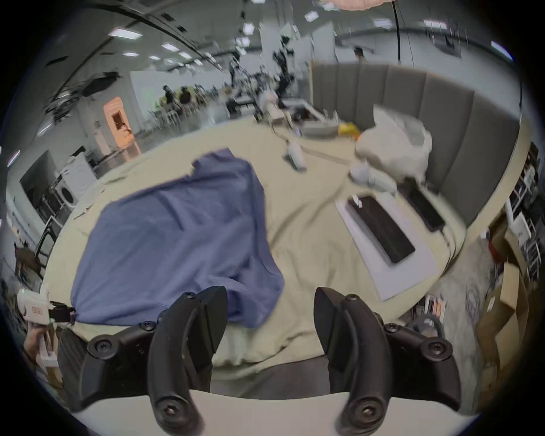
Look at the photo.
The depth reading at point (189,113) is 466 centimeters.
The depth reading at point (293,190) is 37 centimeters.
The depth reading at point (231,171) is 42 centimeters.
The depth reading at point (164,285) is 23 centimeters.
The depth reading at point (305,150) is 50 centimeters.
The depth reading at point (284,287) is 22 centimeters.
